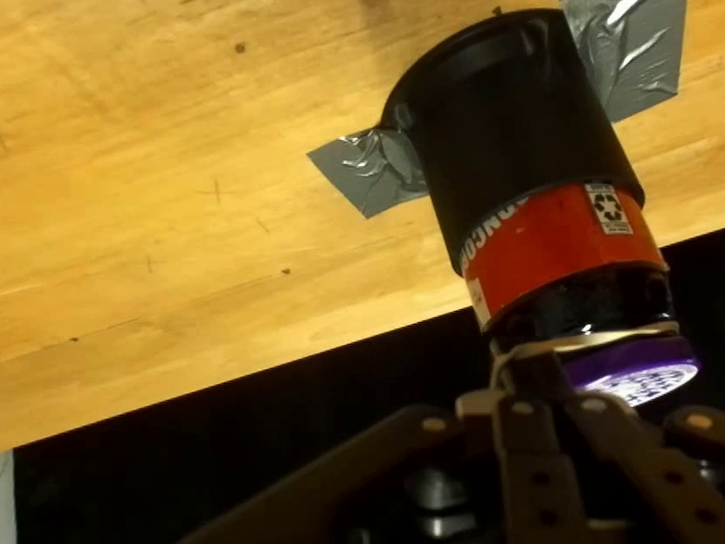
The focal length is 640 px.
**Question:** I'd like to know which is nearer the camera: the spot at pixel 426,430 or the spot at pixel 482,247.
**Answer:** the spot at pixel 426,430

**Question:** Estimate the distance between the camera and the spot at pixel 611,222.
**Answer:** 21.8 cm

**Question:** What is the distance between the camera and the spot at pixel 618,275?
**Answer:** 21.1 cm

**Question:** From this vantage point, how far off is the spot at pixel 525,238?
**Answer:** 21.8 cm

**Question:** Find the distance between the spot at pixel 546,259 and the camera.
**Answer:** 21.2 cm

